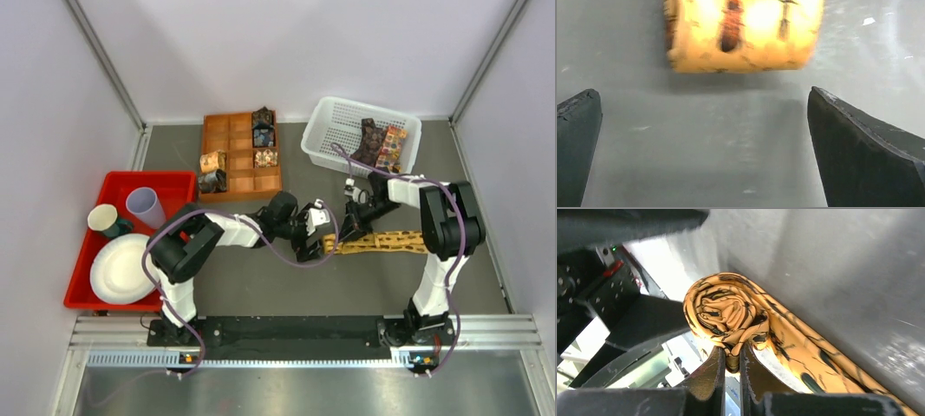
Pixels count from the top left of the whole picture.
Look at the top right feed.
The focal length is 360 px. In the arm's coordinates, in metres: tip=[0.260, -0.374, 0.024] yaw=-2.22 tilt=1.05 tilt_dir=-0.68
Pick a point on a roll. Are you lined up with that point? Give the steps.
Roll: pixel (742, 7)
Going straight down, the gripper lands at: (702, 98)
Offset right in the picture ≈ 0.013 m
Offset up in the picture ≈ 0.030 m
Picture right, in the arm's axes = (cos(yaw), sin(yaw)) = (cos(-2.22), sin(-2.22)) = (-0.605, -0.797)
Picture up, in the arm's axes = (-sin(yaw), cos(yaw)) = (0.797, -0.605)
Move = offset right × picture right + offset up × picture up = 0.013 × (-0.605, -0.797) + 0.030 × (0.797, -0.605) = (0.016, -0.029) m
New position = tip + move = (0.260, -0.374) + (0.016, -0.029) = (0.276, -0.403) m
Length of the move = √(0.016² + (-0.029)²) = 0.033 m
Lined up (within 0.02 m)? 0.033 ≥ 0.02, so no
